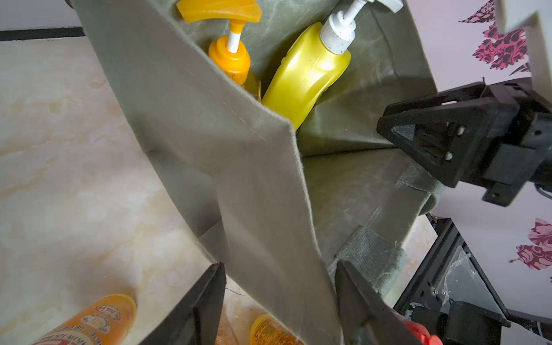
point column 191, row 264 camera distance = 29.3 cm
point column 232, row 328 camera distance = 28.9 cm
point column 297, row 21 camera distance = 20.9 cm
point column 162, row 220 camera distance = 29.5 cm
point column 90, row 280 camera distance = 24.4 cm
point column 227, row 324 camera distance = 28.8 cm
